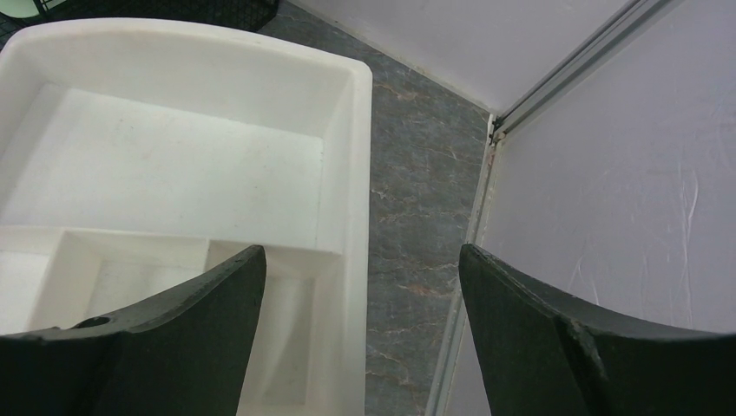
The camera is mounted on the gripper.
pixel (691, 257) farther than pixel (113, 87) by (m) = 0.067
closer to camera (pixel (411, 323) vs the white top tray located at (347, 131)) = white top tray located at (347, 131)
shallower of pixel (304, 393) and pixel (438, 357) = pixel (304, 393)
